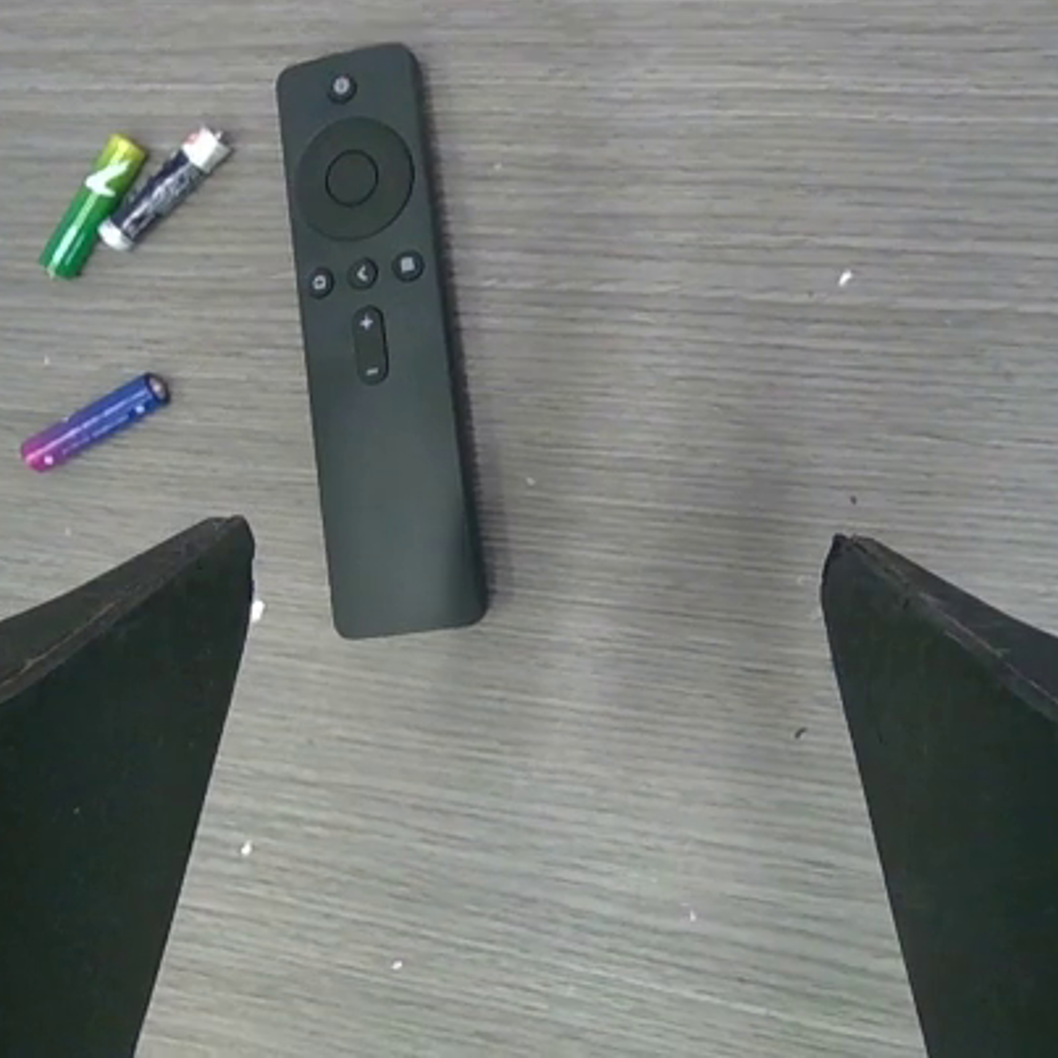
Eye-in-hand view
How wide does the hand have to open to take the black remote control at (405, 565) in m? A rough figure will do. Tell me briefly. The real-world width of the black remote control at (405, 565) is close to 0.04 m.
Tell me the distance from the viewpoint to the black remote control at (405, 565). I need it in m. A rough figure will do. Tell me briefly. Looking through the camera, the black remote control at (405, 565) is about 0.26 m away.
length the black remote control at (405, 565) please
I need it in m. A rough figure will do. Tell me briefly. The maximum extent of the black remote control at (405, 565) is roughly 0.15 m.
